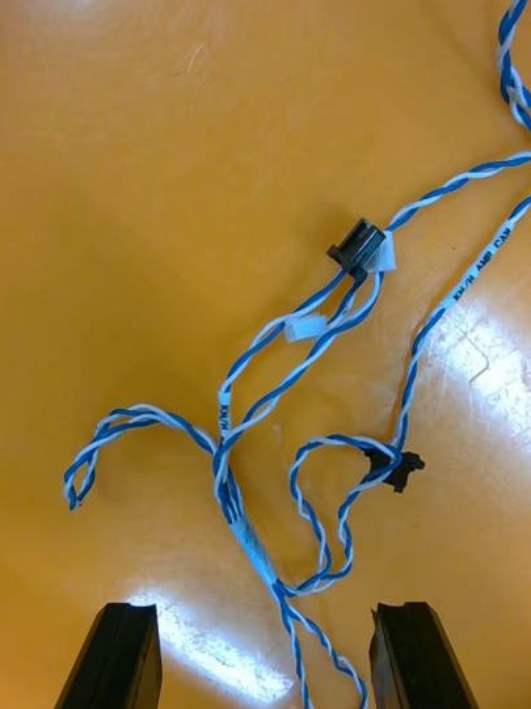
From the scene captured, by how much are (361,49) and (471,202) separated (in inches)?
1.53

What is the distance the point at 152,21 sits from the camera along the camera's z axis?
0.098 m

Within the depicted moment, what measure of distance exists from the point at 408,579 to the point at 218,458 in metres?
0.068

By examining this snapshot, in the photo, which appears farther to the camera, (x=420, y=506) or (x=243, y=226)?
(x=420, y=506)

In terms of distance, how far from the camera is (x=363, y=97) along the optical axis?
10.5cm

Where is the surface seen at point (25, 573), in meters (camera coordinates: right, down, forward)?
(-0.063, 0.057, 0.133)

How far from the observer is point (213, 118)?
0.104 metres

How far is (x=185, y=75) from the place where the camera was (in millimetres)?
101

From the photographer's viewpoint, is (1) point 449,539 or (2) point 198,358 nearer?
(2) point 198,358

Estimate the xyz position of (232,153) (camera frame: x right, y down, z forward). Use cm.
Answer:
(-0.7, -4.1, 10.6)

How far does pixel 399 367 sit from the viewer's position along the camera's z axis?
123 mm

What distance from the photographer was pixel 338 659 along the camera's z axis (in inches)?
5.94

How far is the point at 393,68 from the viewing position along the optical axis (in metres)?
0.104

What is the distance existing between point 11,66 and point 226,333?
66 mm

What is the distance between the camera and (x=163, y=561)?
0.135 meters

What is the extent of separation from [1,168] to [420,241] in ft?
0.290

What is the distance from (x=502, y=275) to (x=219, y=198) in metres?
0.066

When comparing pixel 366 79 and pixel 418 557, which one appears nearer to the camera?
pixel 366 79

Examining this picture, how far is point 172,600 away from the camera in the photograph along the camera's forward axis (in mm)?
139

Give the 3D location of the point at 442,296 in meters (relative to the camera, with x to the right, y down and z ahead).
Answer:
(0.041, -0.013, 0.119)

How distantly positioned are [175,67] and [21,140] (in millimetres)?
34
